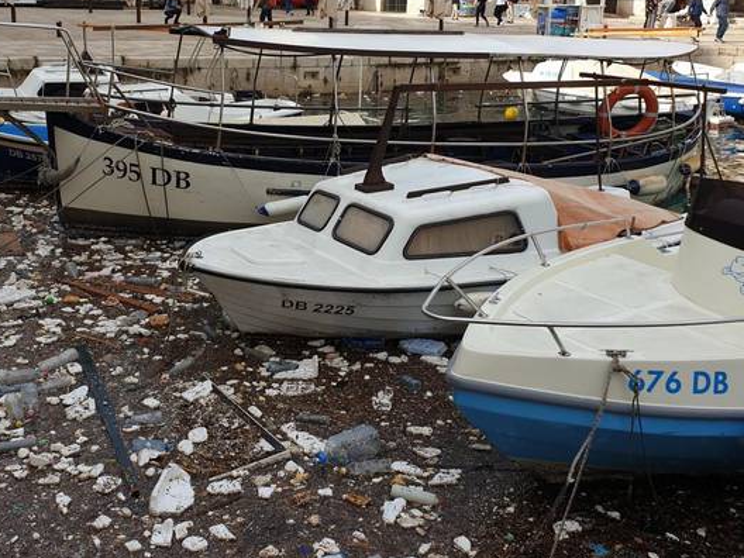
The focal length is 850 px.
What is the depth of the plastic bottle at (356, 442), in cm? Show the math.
Edge pixels: (324, 452), (380, 439)
Actual span ≈ 33.5 cm
Span in pixels = √((380 − 324)² + (452 − 439)²) = 57 px
Depth = focal length × actual span / span in pixels = 850 × 33.5 / 57 = 499.6 cm
